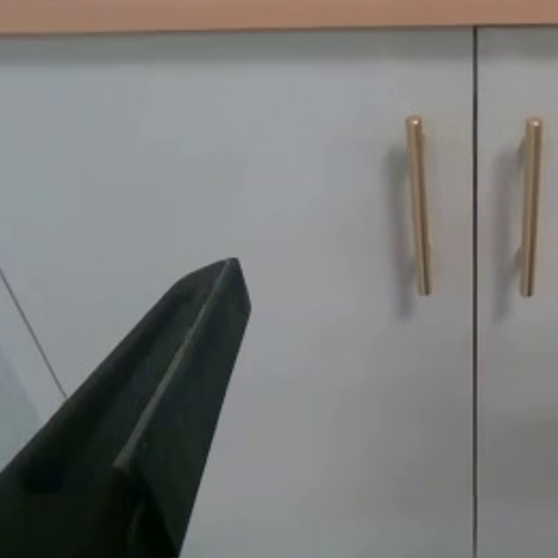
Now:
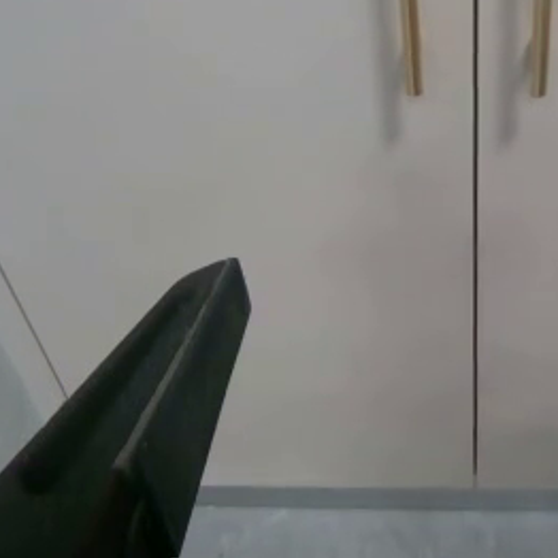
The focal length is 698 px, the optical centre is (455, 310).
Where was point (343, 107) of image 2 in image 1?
[364, 292]
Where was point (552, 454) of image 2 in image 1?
[543, 543]
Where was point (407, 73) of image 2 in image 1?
[418, 278]
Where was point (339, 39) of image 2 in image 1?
[362, 245]
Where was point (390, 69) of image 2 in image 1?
[404, 266]
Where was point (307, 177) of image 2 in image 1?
[333, 340]
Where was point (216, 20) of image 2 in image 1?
[260, 231]
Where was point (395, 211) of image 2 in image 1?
[406, 365]
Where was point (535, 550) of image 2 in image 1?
out of view
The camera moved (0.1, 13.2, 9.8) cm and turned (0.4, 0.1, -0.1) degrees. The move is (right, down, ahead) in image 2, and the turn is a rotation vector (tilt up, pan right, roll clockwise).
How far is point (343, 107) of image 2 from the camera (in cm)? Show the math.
Same point in image 1: (364, 292)
Lens distortion: small
With the camera's turn undone = (364, 292) rotated by (-0.4, -0.1, 0.1) degrees = (363, 297)
Shift in y = 297 - 107 = 190 px
Pixels from centre = 297 - 310 = -13 px
Depth = (focal length · move down - pixels from centre · move ahead) / shift = (698 · 13.2 - (-13) · 9.8) / 190 = (9213.6 - (-127.4)) / 190 = 9341 / 190 = 49.2 cm
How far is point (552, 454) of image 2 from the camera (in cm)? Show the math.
Same point in image 1: (543, 543)
Lens distortion: small
With the camera's turn undone = (543, 543) rotated by (-0.4, -0.1, 0.1) degrees = (542, 549)
Shift in y = 549 - 454 = 95 px
Pixels from centre = 549 - 310 = 239 px
Depth = (focal length · move down - pixels from centre · move ahead) / shift = (698 · 13.2 - 239 · 9.8) / 95 = (9213.6 - 2342.2) / 95 = 6871.4 / 95 = 72.3 cm
